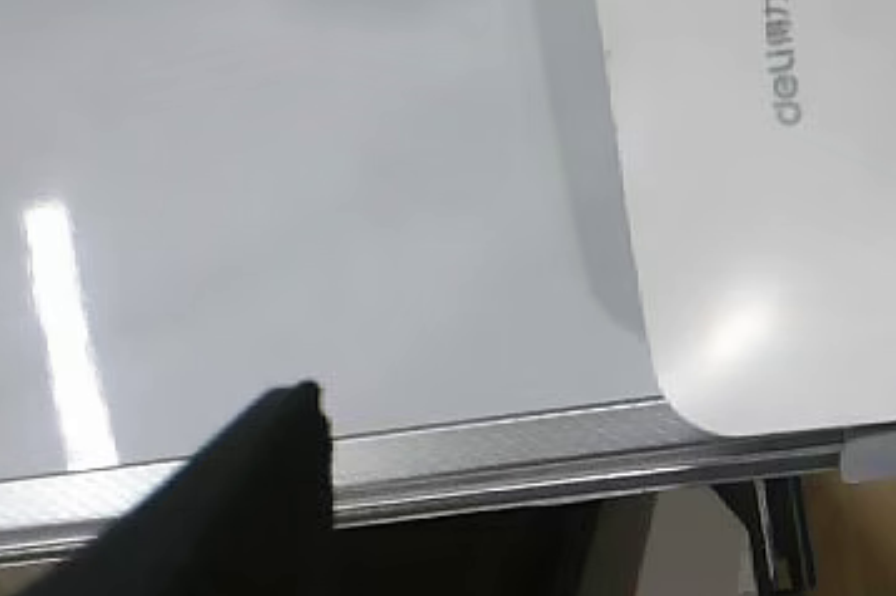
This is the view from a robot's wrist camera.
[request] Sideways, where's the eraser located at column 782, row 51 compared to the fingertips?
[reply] Right 30 mm.
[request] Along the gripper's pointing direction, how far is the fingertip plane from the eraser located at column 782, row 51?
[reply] 98 mm.
